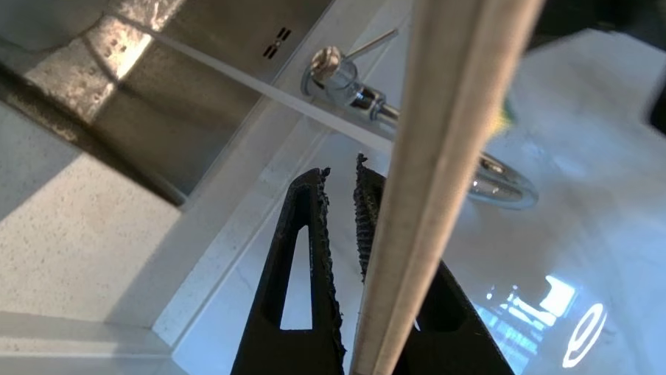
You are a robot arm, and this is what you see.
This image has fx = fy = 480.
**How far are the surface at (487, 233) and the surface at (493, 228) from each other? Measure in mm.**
11 millimetres

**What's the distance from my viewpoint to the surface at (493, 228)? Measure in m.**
0.596 metres

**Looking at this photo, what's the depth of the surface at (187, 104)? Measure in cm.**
63.1 centimetres

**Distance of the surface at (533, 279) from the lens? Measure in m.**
0.570 metres

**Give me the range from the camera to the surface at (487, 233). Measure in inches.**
23.5 inches

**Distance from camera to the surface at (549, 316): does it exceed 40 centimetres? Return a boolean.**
true

